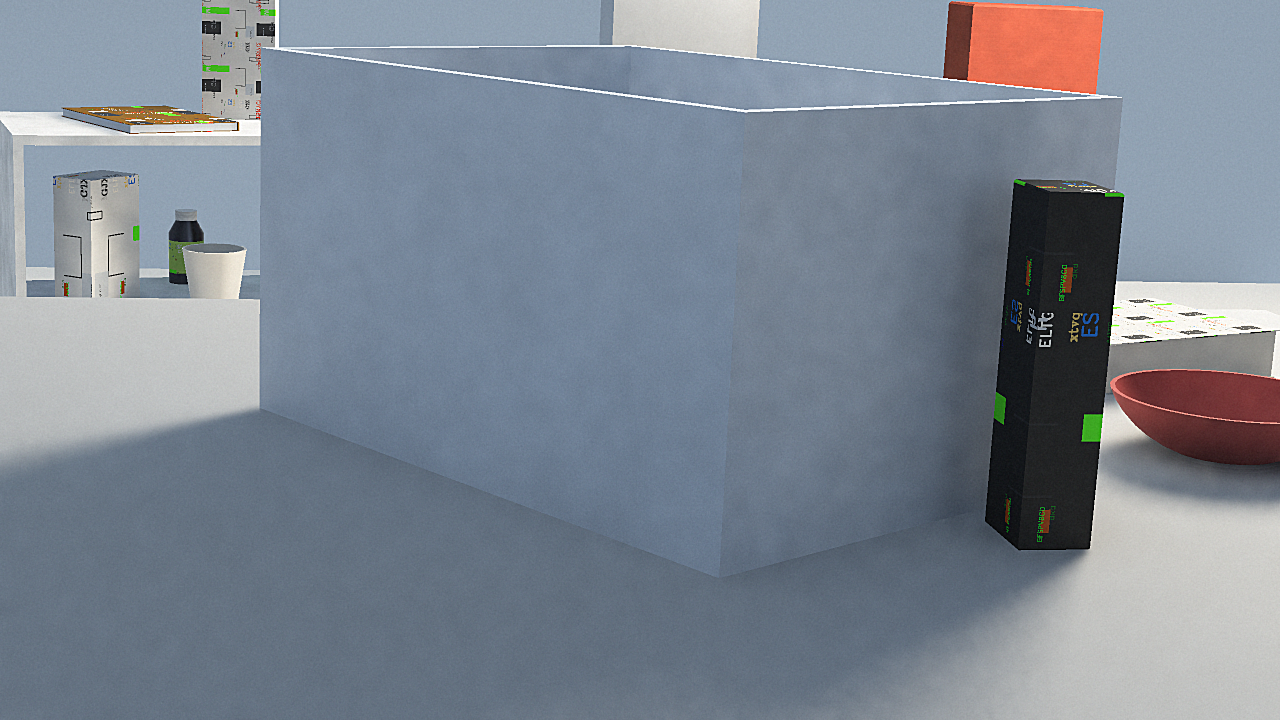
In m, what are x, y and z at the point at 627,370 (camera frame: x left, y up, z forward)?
(0.006, -0.005, 0.968)

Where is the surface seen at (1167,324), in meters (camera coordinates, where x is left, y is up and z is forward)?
(-0.383, 0.026, 1.438)

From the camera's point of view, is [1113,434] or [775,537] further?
[1113,434]

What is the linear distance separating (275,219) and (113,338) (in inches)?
10.73

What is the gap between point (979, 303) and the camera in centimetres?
103.7

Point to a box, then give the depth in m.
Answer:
[1053,362], 0.982 m

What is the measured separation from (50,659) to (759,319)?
0.348 m

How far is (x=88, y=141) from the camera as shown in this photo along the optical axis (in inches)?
96.47

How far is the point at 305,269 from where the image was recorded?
1165 millimetres

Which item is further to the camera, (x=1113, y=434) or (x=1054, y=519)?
(x=1113, y=434)

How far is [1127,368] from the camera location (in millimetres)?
1370

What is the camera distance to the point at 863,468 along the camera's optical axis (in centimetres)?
99.6

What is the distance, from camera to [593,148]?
0.968 metres

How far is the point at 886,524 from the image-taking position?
101.7cm

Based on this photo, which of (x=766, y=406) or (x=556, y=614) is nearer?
(x=556, y=614)

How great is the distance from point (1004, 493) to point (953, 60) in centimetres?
283.9

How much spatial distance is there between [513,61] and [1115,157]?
1.336 feet

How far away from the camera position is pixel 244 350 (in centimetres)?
137.8
